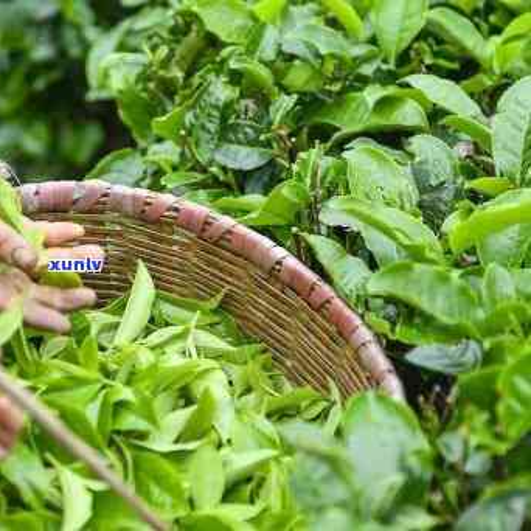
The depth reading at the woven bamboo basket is 1.59 m.
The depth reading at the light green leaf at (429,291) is 1.37 m.
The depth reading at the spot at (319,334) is 1.48 m.
